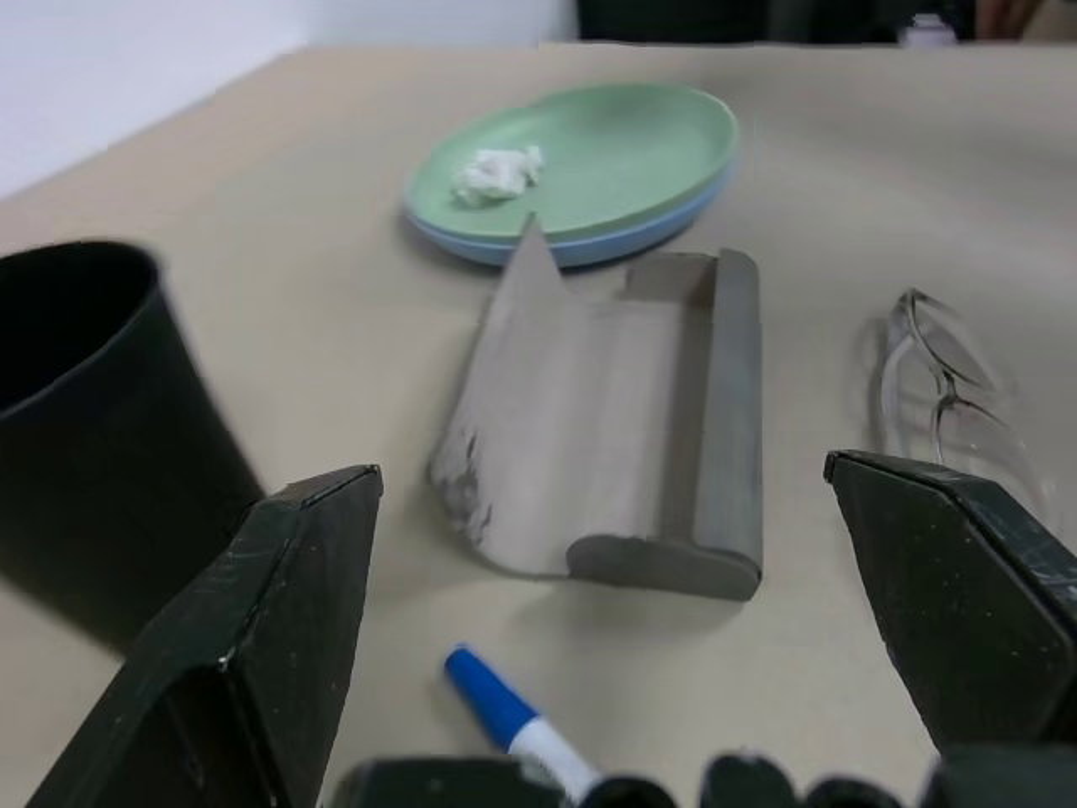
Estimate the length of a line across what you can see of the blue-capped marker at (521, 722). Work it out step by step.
Physical size ≈ 1.3 cm
Endpoints: (498, 745), (534, 710)
Apparent size = √((534 - 498)² + (745 - 710)²) = 50 px
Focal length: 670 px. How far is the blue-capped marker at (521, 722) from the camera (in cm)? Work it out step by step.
Distance from the camera = focal length · physical size / apparent size = 670 · 1.3 / 50 = 17.4 cm
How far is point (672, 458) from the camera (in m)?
0.251
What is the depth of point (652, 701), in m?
0.195
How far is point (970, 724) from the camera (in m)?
0.071
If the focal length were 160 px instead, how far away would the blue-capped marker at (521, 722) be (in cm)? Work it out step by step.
Distance from the camera = focal length · physical size / apparent size = 160 · 1.3 / 50 = 4.2 cm
